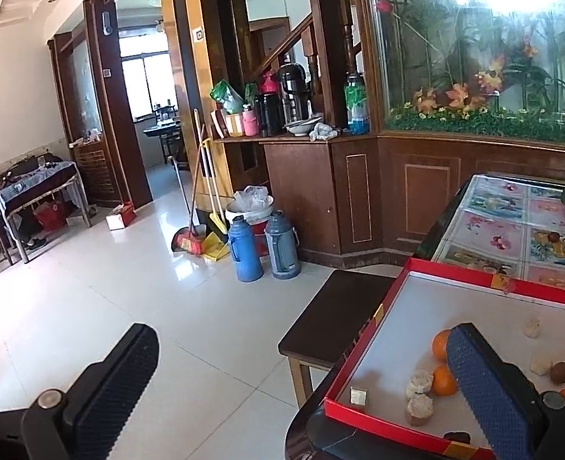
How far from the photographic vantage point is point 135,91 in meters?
4.624

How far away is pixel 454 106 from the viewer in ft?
4.446

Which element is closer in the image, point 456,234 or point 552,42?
point 456,234

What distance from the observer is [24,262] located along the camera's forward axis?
2.661 m

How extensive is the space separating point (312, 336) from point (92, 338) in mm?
1421

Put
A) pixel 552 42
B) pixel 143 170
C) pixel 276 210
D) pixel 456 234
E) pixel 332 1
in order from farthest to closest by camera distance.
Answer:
pixel 143 170 > pixel 276 210 > pixel 332 1 > pixel 552 42 > pixel 456 234

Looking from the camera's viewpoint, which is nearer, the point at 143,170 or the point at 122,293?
the point at 122,293

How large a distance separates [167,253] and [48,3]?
3750 millimetres

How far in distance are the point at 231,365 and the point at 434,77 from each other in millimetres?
1578

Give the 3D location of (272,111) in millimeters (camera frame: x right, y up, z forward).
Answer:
(-57, 635, 1768)

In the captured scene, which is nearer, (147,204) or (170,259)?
(170,259)

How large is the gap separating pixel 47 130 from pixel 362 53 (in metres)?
4.413

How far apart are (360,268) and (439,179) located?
0.672m

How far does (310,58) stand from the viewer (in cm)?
173.5

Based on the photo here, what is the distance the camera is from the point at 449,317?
380 millimetres

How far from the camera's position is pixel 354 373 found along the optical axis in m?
0.329

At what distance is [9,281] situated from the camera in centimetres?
235.9

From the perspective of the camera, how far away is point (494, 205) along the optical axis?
2.121 feet

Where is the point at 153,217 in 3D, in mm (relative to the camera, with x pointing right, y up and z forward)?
(-1264, 121, 3179)

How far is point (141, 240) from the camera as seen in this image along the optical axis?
2.713 metres

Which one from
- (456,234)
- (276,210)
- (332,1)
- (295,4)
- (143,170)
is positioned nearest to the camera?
(456,234)

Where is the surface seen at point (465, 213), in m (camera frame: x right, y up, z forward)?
(0.372, 0.035, 0.627)

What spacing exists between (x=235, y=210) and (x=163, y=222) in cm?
122.1
